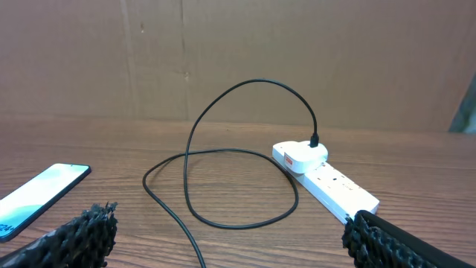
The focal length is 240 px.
1. How far is the fingertip position from the phone in m? Return JSON.
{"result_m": 0.401}
